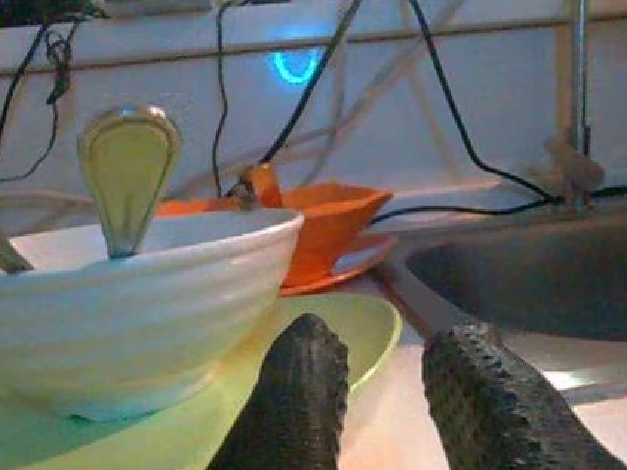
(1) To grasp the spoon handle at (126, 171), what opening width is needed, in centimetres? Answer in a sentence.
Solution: The true width of the spoon handle at (126, 171) is 2.8 centimetres.
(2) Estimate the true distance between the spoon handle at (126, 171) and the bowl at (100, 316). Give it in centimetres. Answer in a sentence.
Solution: A string stretched from the spoon handle at (126, 171) to the bowl at (100, 316) would measure 4.5 centimetres.
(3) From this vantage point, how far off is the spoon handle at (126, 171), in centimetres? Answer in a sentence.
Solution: Looking through the camera, the spoon handle at (126, 171) is about 18.1 centimetres away.
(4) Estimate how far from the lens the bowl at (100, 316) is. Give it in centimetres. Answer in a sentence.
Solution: The range from the camera to the bowl at (100, 316) is 18.3 centimetres.
